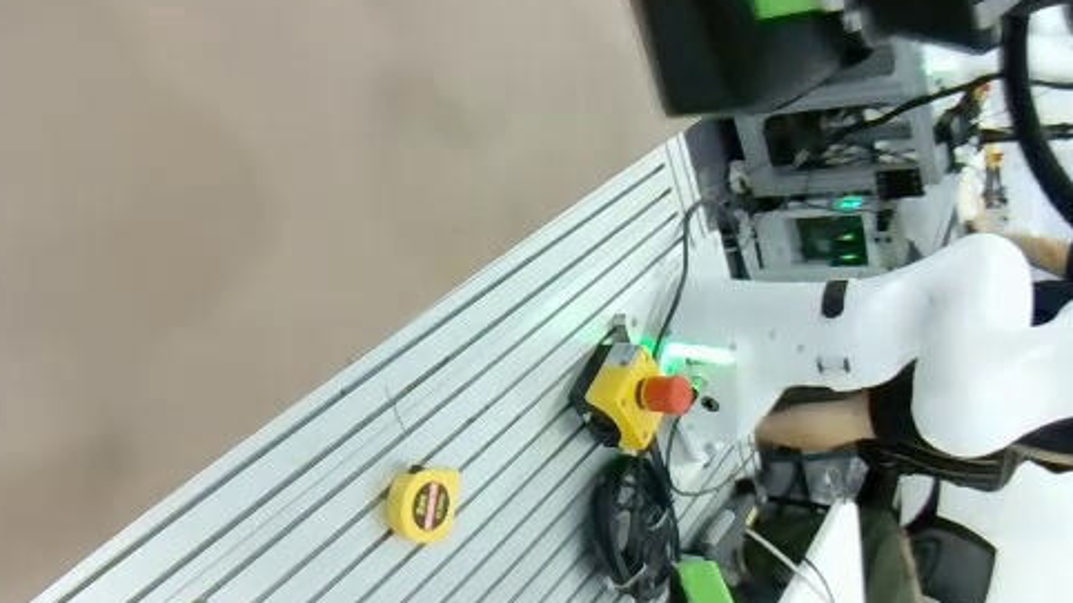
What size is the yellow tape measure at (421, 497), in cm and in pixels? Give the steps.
Physical span ≈ 5.9 cm
Opposite edges: (418, 541), (424, 468)
Apparent span = √((424 − 418)² + (541 − 468)²) = 73 px
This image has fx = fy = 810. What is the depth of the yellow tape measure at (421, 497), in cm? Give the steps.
Depth = focal length × physical span ÷ apparent span = 810 × 5.9 ÷ 73 = 65.5 cm
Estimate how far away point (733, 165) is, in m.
2.619
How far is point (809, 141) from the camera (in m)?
2.525
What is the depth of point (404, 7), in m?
0.436
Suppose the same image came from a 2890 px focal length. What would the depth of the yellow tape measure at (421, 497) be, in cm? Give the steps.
Depth = focal length × physical span ÷ apparent span = 2890 × 5.9 ÷ 73 = 233.6 cm
